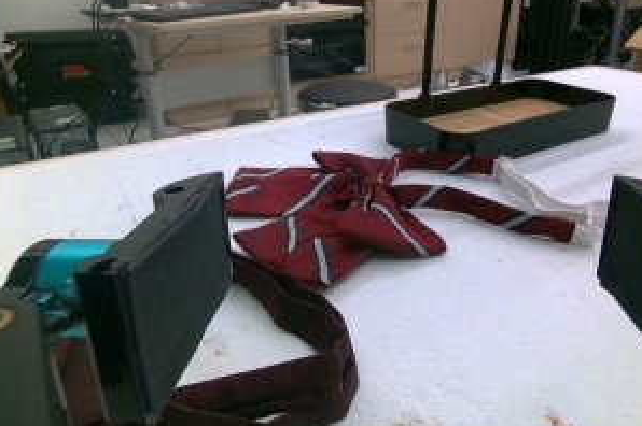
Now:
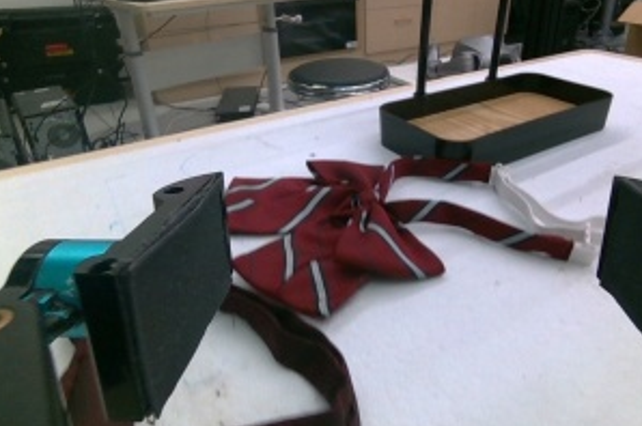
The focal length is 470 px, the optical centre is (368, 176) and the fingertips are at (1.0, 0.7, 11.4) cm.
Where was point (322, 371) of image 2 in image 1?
[320, 331]
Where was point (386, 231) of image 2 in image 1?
[389, 210]
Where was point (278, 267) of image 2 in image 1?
[281, 243]
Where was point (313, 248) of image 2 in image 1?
[316, 227]
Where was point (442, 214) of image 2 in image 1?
[445, 199]
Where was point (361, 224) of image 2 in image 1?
[364, 205]
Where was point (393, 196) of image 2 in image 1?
[397, 182]
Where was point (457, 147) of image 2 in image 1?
[461, 139]
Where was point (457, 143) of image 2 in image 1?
[461, 134]
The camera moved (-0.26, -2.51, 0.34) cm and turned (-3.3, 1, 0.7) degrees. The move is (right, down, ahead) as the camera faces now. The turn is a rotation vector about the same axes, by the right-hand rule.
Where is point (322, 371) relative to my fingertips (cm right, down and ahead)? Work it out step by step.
In image 1: (320, 331)
Lens distortion: small
Without the rotation = (320, 331) rotated by (3.3, -1, -0.7) degrees = (314, 302)
Parallax in y = 302 − 371 = -69 px
Pixels from centre = 302 − 176 = 126 px
Depth = (focal length × move down − pixels from centre × move ahead) ÷ parallax = (470 × (-2.51) − 126 × 0.34) ÷ (-69) = (-1179.7 − 42.84) ÷ (-69) = -1222.54 ÷ (-69) = 17.7 cm
Right of the camera = (x − centre x) × depth ÷ focal length = (322 − 368) × 17.7 ÷ 470 = -1.7 cm
Down from the camera = (y − centre y) × depth ÷ focal length = (371 − 176) × 17.7 ÷ 470 = 7.3 cm
Offset = (right, down, depth) − fingertips = (-1.7, 7.3, 17.7) − (1.0, 0.7, 11.4) = (-2.7, 6.6, 6.3) cm
If I closed now, would that point be between the fingertips? no
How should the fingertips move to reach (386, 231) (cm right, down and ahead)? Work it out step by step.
In image 1: (389, 210)
Lens distortion: small
Without the rotation = (389, 210) rotated by (3.3, -1, -0.7) degrees = (381, 183)
Parallax in y = 183 − 231 = -48 px
Pixels from centre = 183 − 176 = 7 px
Depth = (focal length × move down − pixels from centre × move ahead) ÷ parallax = (470 × (-2.51) − 7 × 0.34) ÷ (-48) = (-1179.7 − 2.38) ÷ (-48) = -1182.08 ÷ (-48) = 24.6 cm
Right of the camera = (x − centre x) × depth ÷ focal length = (386 − 368) × 24.6 ÷ 470 = 0.9 cm
Down from the camera = (y − centre y) × depth ÷ focal length = (231 − 176) × 24.6 ÷ 470 = 2.9 cm
Offset = (right, down, depth) − fingertips = (0.9, 2.9, 24.6) − (1.0, 0.7, 11.4) = (-0.1, 2.2, 13.2) cm
If I closed now, would that point be between the fingertips? no
